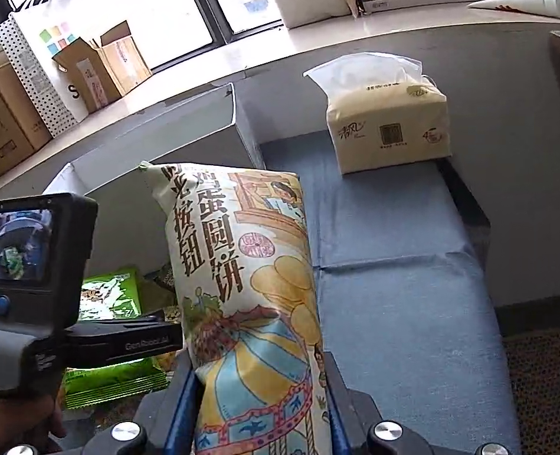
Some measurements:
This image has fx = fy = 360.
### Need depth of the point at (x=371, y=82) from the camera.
Depth: 15.4 inches.

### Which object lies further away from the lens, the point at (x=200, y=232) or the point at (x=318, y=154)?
That would be the point at (x=318, y=154).

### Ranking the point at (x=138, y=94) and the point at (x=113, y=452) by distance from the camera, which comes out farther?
Farther: the point at (x=138, y=94)

